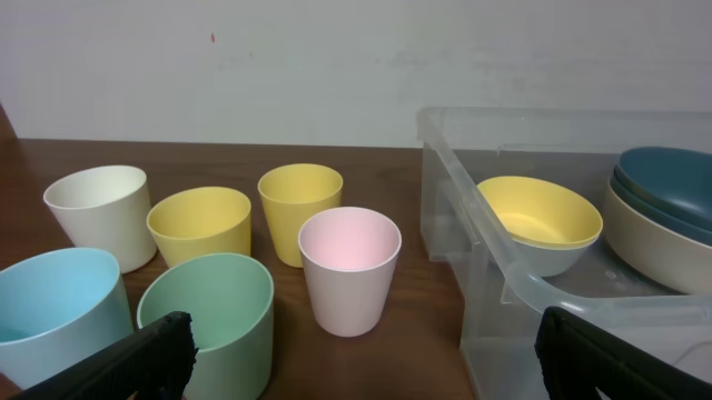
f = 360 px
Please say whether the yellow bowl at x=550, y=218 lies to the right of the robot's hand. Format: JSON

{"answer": true}

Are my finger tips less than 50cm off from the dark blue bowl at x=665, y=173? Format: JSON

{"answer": true}

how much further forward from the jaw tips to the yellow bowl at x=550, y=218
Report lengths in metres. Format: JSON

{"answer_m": 0.260}

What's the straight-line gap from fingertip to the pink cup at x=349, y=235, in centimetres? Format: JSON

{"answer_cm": 20.9}

